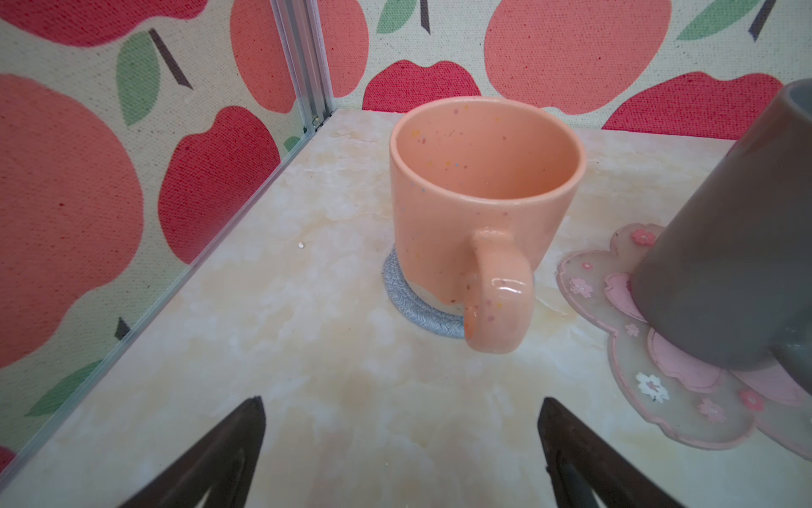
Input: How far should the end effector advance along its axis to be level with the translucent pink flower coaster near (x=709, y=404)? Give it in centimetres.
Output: approx. 3.5 cm
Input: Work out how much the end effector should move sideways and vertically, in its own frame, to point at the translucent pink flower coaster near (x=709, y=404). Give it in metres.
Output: right by 0.161 m; down by 0.047 m
